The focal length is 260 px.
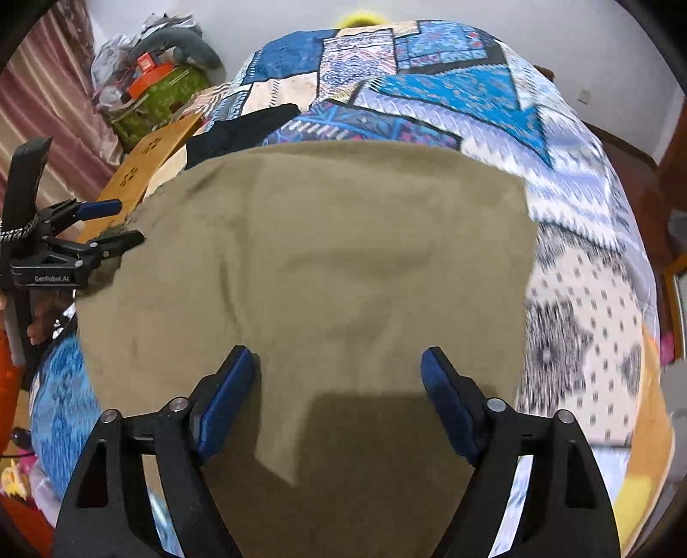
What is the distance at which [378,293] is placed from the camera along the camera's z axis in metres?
0.140

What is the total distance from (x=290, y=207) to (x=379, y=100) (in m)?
0.194

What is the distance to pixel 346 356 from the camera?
0.124 meters

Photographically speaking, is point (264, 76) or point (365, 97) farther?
point (264, 76)

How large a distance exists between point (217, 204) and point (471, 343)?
0.191m

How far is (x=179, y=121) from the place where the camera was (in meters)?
0.630

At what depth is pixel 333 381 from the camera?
0.387 feet

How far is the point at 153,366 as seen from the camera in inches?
4.81

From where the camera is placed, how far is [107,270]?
0.530 ft

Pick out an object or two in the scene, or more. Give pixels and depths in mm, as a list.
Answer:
- pants [322,258]: 147 mm

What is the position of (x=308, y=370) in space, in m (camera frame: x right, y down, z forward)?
(-0.013, 0.041, 0.121)

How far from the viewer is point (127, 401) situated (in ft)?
0.356

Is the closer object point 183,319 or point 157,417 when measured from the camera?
point 157,417

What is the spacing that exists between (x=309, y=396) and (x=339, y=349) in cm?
2.7

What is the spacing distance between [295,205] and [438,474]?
0.176 meters

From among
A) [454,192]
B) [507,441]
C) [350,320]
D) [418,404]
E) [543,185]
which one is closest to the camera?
[507,441]

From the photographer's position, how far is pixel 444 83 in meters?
0.263

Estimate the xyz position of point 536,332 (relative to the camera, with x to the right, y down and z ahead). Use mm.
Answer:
(162, 38, 168)
